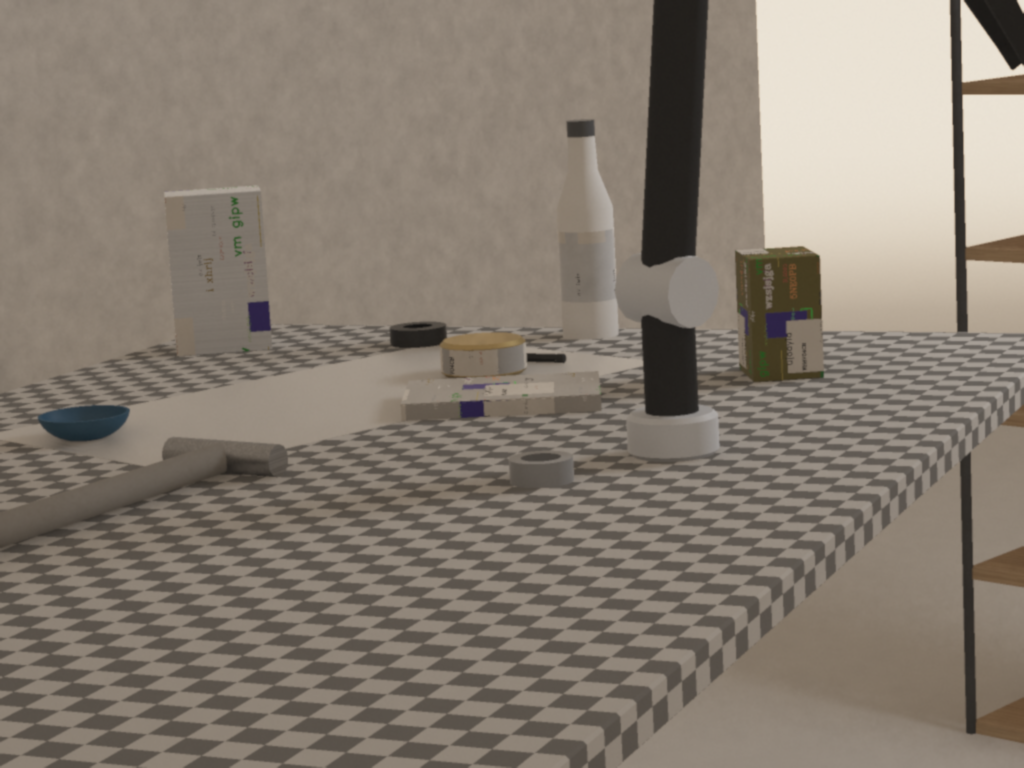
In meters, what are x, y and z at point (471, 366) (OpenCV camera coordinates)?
(-0.039, -0.017, 2.363)

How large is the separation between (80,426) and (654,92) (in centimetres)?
60.2

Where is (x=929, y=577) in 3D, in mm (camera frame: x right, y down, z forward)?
(798, 370, 4632)

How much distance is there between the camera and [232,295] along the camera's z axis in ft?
8.583

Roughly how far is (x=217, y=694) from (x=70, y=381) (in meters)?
1.162

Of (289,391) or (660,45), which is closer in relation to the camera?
(660,45)

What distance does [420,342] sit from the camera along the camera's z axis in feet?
8.486

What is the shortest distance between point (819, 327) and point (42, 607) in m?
0.921

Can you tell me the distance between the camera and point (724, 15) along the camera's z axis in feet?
24.430

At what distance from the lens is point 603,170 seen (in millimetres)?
7101

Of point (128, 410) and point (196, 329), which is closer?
point (128, 410)

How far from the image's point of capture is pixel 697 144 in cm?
193.0

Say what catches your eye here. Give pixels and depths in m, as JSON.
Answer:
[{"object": "book", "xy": [501, 396], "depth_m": 2.188}]

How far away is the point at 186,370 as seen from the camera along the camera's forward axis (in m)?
2.525

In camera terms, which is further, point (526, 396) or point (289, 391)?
point (289, 391)

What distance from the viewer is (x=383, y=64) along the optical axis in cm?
643.3

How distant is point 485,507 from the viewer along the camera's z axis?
5.968 feet

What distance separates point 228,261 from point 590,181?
399 millimetres
